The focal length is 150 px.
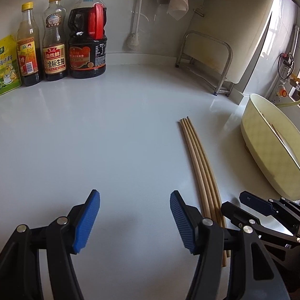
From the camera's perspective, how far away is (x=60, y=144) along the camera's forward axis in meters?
0.175

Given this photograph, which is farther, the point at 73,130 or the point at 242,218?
the point at 73,130

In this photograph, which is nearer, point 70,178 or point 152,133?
point 70,178

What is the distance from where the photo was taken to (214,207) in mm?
160

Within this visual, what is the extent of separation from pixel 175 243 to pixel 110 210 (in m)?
0.076

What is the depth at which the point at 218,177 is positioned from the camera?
0.197 meters

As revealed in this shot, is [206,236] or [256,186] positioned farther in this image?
[256,186]

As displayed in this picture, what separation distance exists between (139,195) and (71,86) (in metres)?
0.291

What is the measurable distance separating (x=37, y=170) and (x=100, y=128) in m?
0.110

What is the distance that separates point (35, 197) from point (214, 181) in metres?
0.226

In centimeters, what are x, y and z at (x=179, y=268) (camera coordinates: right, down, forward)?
(3.4, 11.8, 11.1)

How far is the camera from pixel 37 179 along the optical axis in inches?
5.34

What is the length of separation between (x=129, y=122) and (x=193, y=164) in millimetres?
120

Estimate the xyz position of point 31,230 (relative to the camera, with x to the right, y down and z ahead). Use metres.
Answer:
(-0.071, 0.049, 0.058)

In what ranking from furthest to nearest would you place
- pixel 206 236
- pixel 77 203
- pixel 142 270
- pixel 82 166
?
pixel 82 166, pixel 77 203, pixel 142 270, pixel 206 236

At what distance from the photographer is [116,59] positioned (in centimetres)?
39.8

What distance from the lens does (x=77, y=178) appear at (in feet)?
0.497

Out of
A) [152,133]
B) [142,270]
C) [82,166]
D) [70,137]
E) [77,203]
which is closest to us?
[142,270]

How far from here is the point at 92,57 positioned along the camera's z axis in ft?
0.919

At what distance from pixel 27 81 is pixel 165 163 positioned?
0.399 m

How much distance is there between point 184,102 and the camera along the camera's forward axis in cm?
31.2

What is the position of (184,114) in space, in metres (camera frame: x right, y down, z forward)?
(0.070, -0.072, 0.282)

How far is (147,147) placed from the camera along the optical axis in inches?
8.00
